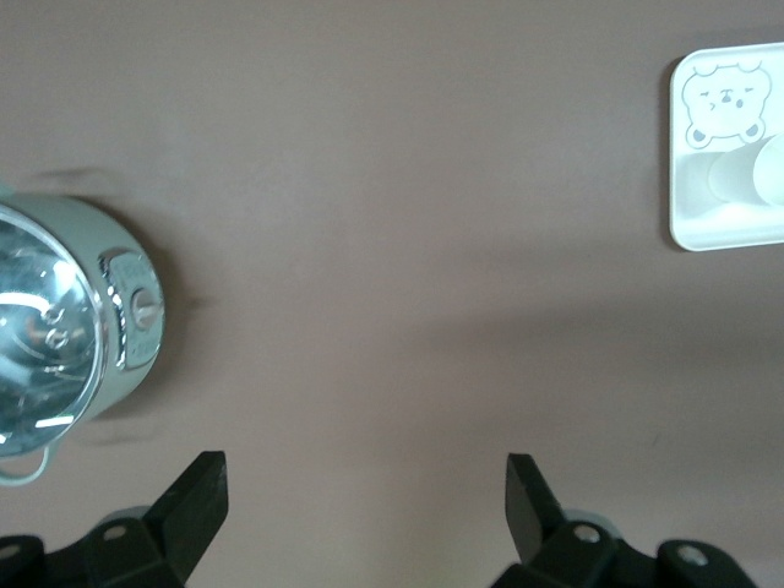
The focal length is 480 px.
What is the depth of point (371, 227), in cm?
54.6
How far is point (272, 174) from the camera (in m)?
0.531
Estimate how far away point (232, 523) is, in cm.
59.9
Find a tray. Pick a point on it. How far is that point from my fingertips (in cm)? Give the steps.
Where the fingertips would meet: pixel (366, 478), depth: about 16.4 cm
Tray: pixel (698, 233), depth: about 55.8 cm
Forward = object depth - fingertip depth = 55.8 - 16.4 = 39.4 cm
Right of the fingertips: about 36.9 cm
Down from the fingertips: about -14.0 cm
Total distance = sqrt(forward^2 + right^2 + down^2) = sqrt(39.4^2 + 36.9^2 + (-14.0)^2) = 55.8 cm
